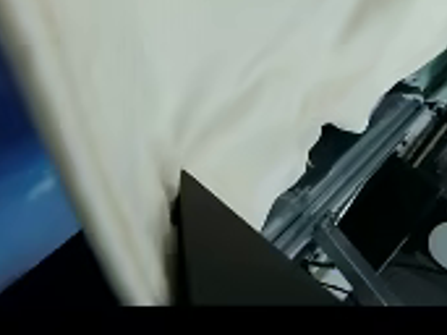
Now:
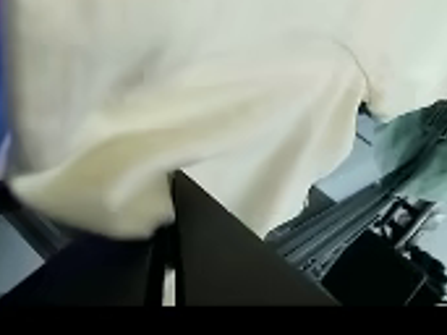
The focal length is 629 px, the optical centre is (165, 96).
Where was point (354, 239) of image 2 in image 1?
[375, 170]
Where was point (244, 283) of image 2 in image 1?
on the gripper
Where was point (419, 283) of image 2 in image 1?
[434, 199]
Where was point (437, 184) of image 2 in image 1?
out of view
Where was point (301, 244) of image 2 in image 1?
[321, 195]
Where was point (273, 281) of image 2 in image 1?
on the gripper
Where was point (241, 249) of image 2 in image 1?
on the gripper
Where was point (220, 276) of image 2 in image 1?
on the gripper
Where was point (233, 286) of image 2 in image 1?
on the gripper
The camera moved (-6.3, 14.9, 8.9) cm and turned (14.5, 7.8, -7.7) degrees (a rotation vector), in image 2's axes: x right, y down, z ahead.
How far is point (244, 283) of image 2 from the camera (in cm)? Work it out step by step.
Match in image 1: it moves with the camera, so can't triangulate
Depth ≈ 11.8 cm
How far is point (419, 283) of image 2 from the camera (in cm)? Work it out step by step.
Match in image 1: (434, 199)
Lens distortion: small
Without the rotation = (434, 199) rotated by (-14.5, -7.8, 7.7) degrees = (328, 396)
Disparity in y = 396 - 283 = 113 px
Pixels from centre = 396 - 96 = 300 px
Depth = (focal length × move down - pixels from centre × move ahead) / disparity = (629 × 14.9 - 300 × 8.9) / 113 = (9372.1 - 2670) / 113 = 6702.1 / 113 = 59.3 cm
